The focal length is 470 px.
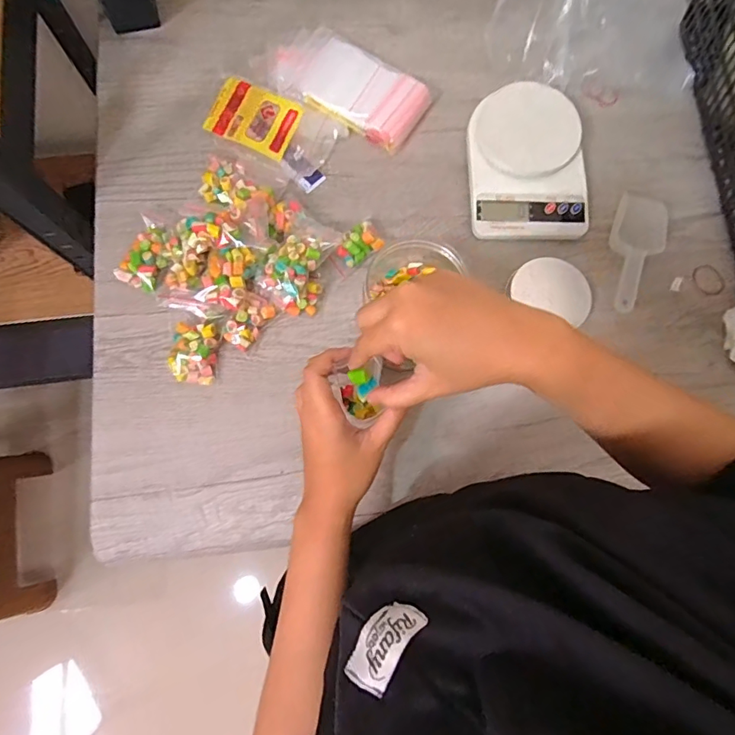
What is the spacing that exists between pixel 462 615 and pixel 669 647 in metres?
0.072

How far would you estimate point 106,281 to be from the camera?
19.87 inches

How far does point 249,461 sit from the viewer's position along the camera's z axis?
0.468m

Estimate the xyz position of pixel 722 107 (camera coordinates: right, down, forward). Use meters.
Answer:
(0.388, -0.284, 0.515)

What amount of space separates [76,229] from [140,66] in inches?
8.37

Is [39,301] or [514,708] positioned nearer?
[514,708]

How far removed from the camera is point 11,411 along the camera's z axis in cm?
122.0

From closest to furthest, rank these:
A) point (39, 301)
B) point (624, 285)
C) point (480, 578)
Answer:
point (480, 578) < point (624, 285) < point (39, 301)

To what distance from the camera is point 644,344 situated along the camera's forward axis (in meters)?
0.495

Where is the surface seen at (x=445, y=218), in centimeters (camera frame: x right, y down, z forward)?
(8.9, -16.9, 53.8)

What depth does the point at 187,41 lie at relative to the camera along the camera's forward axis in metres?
0.575

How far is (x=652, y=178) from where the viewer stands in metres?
0.564

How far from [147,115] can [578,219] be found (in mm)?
506

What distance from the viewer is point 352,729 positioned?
17.4 centimetres

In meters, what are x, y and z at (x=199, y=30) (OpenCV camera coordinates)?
(-0.206, -0.413, 0.581)

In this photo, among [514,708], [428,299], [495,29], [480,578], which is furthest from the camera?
[495,29]

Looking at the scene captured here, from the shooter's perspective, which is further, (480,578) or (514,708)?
(480,578)

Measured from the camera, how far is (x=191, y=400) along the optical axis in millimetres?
475

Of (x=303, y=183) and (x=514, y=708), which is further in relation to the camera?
(x=303, y=183)

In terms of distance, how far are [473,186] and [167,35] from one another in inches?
16.47

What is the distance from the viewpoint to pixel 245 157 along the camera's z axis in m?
0.530

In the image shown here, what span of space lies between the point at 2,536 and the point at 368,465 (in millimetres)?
1077

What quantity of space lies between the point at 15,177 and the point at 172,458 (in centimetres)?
30.8
